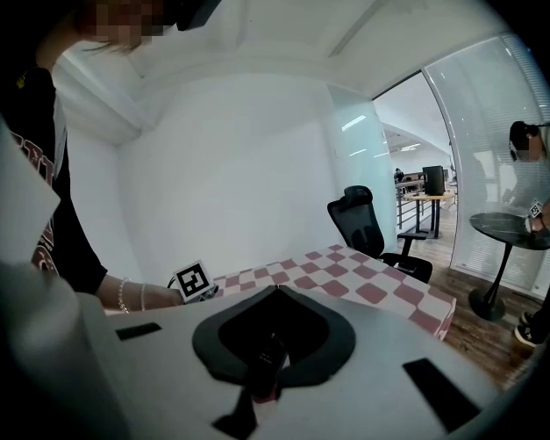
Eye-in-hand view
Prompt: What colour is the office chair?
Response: Black

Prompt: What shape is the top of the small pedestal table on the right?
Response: The tabletop is round.

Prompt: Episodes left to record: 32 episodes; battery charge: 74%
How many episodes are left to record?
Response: 32 episodes

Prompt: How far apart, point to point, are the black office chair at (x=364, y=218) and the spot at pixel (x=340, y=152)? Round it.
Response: The distance is about 0.8 m.

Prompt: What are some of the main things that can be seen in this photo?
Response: There are two people, an office chair, a table with a checkered cloth, a small pedestal table, glass panels and square patterned markers.

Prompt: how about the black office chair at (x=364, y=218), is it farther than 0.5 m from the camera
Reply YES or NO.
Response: YES

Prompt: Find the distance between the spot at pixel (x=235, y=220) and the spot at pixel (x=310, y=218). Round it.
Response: The distance is about 0.7 m.

